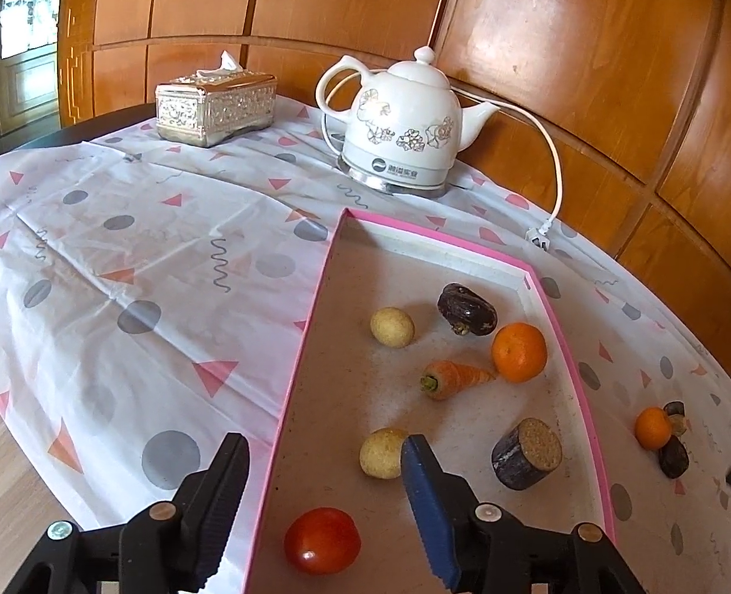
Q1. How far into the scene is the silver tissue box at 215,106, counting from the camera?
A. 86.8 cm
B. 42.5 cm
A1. B

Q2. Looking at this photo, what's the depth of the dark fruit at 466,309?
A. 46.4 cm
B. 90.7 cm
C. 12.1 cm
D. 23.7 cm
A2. D

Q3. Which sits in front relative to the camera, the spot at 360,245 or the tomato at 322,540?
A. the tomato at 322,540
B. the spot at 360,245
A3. A

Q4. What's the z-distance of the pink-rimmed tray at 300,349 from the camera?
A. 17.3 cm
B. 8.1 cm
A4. A

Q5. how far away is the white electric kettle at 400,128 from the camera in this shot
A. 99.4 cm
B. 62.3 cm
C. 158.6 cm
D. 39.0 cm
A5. D

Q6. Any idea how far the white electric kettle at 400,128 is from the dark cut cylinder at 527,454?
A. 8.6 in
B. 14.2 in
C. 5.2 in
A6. B

